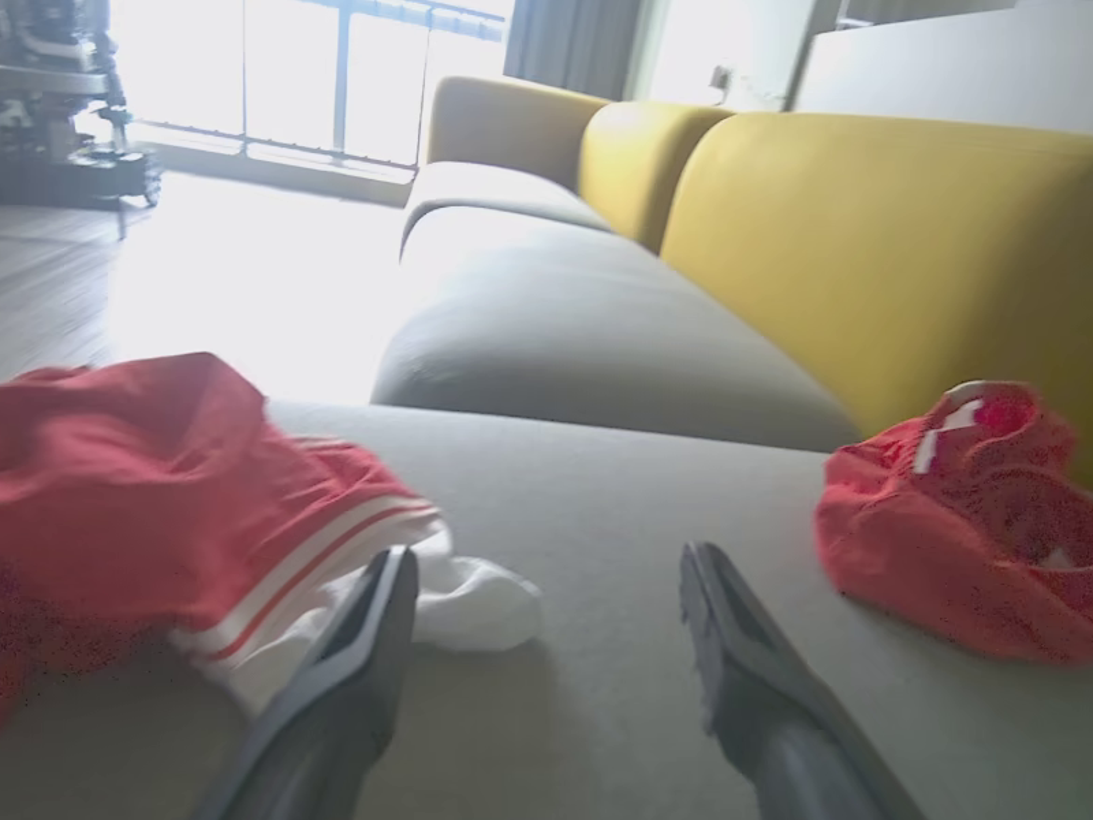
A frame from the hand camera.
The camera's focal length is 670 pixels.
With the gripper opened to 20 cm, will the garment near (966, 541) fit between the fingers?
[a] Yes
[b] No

a

